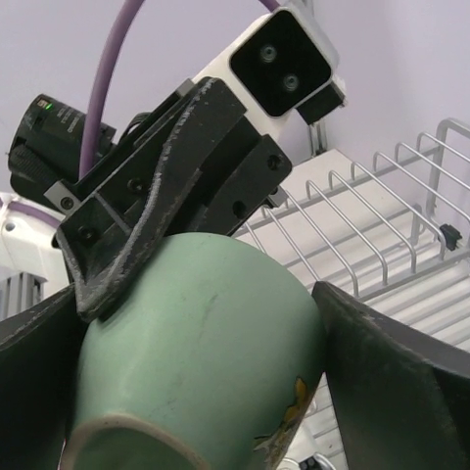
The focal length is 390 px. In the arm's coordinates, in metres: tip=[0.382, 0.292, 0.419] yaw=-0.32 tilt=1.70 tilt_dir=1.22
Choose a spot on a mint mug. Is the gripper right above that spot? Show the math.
Mint mug: pixel (199, 377)
Where the gripper would land: (203, 290)
Error right in the picture ≈ 0.007 m
Error up in the picture ≈ -0.052 m
Picture right, in the arm's axes = (cos(yaw), sin(yaw)) = (cos(-0.32), sin(-0.32)) = (0.949, -0.315)
Picture up, in the arm's axes = (-sin(yaw), cos(yaw)) = (0.315, 0.949)
Move = error right · picture right + error up · picture up = 0.007 · (0.949, -0.315) + (-0.052) · (0.315, 0.949) = (-0.010, -0.052) m
New position = tip + move = (0.382, 0.292) + (-0.010, -0.052) = (0.372, 0.240) m
Distance to move = √((-0.010)² + (-0.052)²) = 0.053 m
Lined up (within 0.02 m)? 0.053 ≥ 0.02, so no
